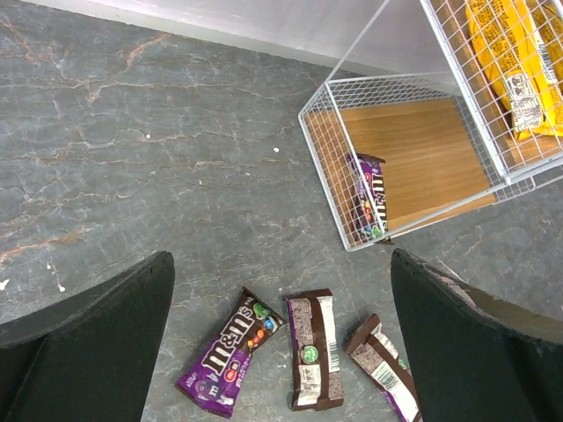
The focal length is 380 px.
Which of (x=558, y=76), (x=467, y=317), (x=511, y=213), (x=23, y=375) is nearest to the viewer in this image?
(x=23, y=375)

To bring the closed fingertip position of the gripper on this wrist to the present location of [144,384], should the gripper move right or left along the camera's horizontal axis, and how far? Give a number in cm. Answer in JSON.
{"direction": "left", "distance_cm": 4.2}

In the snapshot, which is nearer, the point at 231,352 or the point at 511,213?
the point at 231,352

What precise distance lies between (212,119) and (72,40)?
0.180 m

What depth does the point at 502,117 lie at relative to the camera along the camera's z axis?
0.905ft

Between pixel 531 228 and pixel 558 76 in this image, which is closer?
pixel 558 76

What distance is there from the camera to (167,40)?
1.594 feet

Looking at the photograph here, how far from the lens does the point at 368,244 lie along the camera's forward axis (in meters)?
0.478

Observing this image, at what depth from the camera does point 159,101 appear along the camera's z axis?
0.458 m

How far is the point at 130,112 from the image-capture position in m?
0.440

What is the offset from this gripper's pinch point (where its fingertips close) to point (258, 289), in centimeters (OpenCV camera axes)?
(-2.6, 7.1, 28.5)

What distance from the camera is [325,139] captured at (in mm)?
517

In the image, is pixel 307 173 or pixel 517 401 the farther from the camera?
pixel 307 173

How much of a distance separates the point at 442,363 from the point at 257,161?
0.403 meters

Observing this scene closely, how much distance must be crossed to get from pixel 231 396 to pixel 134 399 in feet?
0.923

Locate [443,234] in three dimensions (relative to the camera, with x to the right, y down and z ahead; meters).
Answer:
(0.241, 0.035, 0.561)

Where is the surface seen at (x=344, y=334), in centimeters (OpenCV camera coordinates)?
(7.6, 14.9, 45.7)

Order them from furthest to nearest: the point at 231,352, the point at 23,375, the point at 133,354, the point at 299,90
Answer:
the point at 299,90 → the point at 231,352 → the point at 133,354 → the point at 23,375

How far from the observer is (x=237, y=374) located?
1.211ft

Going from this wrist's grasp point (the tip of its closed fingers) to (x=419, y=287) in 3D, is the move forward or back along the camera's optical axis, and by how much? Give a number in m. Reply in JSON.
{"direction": "back", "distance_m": 0.033}

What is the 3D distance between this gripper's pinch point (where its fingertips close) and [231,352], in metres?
0.259

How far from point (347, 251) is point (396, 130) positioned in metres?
0.209

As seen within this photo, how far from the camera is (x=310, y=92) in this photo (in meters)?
0.545

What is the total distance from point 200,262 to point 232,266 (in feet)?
0.121

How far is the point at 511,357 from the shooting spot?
69 millimetres

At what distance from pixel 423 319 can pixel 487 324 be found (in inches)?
1.42

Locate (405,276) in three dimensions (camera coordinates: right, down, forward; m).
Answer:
(0.043, 0.023, 0.130)
